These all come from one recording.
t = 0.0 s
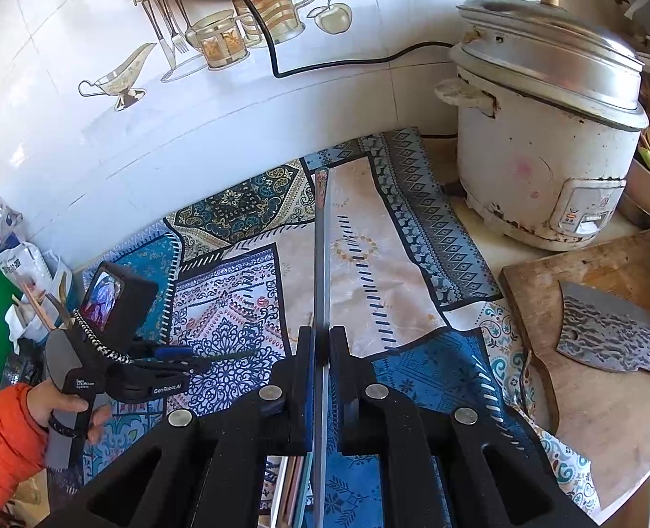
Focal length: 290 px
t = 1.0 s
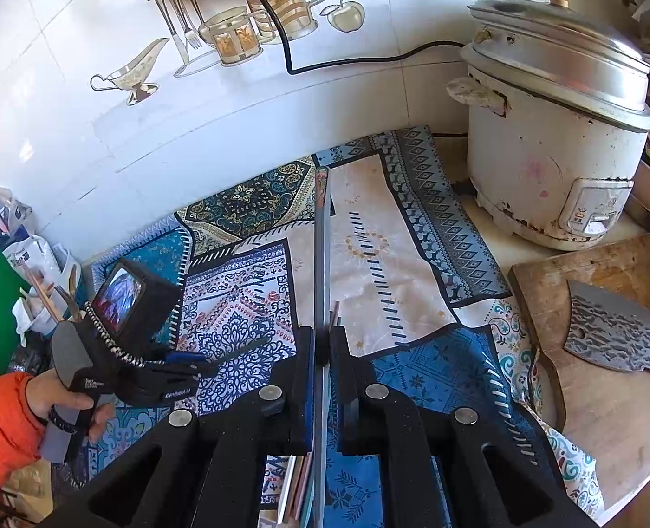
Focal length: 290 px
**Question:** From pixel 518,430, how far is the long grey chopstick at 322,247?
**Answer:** Approximately 22.5 centimeters.

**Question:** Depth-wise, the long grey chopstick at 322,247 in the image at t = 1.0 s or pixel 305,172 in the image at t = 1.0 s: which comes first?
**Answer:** The long grey chopstick at 322,247 in the image at t = 1.0 s.

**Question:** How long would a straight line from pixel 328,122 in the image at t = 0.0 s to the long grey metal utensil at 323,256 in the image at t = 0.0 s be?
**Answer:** Approximately 30.6 centimeters.

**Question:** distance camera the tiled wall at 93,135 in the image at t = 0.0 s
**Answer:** Approximately 28.7 centimeters.

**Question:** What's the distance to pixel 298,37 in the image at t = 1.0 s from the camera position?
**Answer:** Approximately 27.1 centimeters.

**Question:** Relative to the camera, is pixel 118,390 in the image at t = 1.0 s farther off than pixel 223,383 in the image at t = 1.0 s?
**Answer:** No.

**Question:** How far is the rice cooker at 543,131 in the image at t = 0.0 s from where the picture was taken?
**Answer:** Approximately 17.7 centimeters.

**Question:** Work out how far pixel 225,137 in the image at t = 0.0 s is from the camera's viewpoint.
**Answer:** Approximately 35.6 centimeters.

